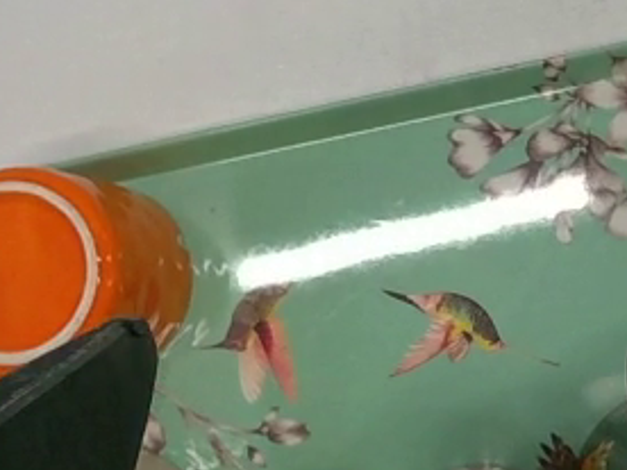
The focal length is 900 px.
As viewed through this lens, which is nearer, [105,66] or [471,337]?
[471,337]

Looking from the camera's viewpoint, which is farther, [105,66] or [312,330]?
[105,66]

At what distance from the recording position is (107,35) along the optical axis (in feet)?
1.46

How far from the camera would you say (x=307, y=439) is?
0.41 m

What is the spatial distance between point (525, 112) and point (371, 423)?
6.26 inches

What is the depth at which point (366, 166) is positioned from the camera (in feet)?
1.36

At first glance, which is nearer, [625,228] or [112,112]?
[625,228]

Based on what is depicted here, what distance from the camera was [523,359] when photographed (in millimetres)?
396

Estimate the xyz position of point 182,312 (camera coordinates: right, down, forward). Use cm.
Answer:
(-5.8, 3.5, 41.6)

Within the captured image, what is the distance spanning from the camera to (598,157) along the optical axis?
0.40 metres

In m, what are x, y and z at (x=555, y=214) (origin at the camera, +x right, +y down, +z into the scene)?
(0.110, -0.009, 0.399)

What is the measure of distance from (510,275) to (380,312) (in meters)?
0.06

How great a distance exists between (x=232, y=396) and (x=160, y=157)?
0.380ft

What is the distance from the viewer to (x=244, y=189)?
424 millimetres

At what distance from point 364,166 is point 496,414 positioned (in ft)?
0.42

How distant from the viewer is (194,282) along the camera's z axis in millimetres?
424

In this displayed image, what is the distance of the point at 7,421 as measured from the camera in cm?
10.4

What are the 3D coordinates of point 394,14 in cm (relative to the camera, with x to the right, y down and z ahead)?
(3.9, -10.4, 42.2)

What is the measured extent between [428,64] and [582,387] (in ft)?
0.54

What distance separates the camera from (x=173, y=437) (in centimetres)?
42.0

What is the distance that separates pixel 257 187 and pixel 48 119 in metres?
0.11
